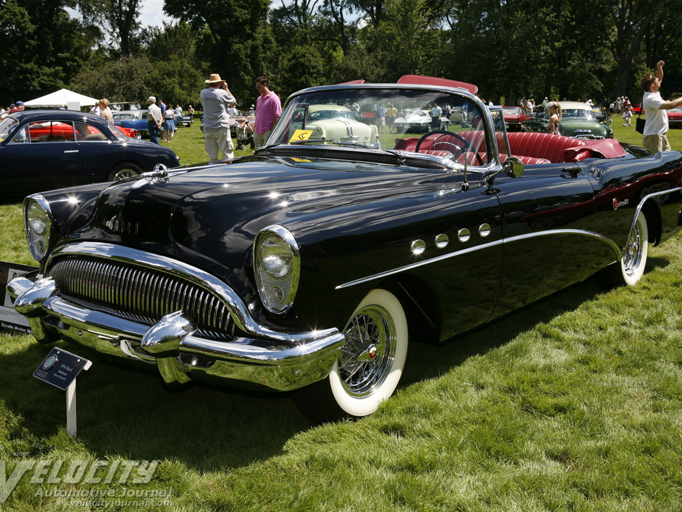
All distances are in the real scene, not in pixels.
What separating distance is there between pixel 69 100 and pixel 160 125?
15.3 m

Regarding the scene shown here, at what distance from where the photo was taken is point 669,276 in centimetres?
556

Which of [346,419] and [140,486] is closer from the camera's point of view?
[140,486]

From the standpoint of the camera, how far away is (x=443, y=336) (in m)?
3.33

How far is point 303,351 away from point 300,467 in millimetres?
588

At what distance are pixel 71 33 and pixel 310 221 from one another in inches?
2075

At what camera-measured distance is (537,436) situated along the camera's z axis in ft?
9.79

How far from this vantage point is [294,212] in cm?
286

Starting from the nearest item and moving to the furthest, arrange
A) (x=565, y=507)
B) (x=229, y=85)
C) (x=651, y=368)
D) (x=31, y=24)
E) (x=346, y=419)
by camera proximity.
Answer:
(x=565, y=507) → (x=346, y=419) → (x=651, y=368) → (x=31, y=24) → (x=229, y=85)

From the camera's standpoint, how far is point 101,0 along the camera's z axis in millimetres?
53556

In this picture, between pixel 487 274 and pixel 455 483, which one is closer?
pixel 455 483

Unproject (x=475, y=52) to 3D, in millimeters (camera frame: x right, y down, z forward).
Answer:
(10531, -15892, 47094)

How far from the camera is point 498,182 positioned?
3789 mm

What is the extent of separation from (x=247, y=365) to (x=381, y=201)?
3.72 ft

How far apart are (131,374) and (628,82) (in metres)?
66.9

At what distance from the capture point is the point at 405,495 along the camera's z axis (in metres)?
2.51

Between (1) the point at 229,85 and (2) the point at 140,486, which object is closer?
(2) the point at 140,486

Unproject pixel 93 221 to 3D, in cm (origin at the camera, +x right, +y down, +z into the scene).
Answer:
(-132, -18, 326)

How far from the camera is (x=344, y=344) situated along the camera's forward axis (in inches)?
106

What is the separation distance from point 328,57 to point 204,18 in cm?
1575

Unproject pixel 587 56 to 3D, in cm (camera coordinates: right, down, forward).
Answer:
(1972, -1596, 4805)

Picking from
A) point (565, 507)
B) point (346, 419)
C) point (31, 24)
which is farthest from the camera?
point (31, 24)

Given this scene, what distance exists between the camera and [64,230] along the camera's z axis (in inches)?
140
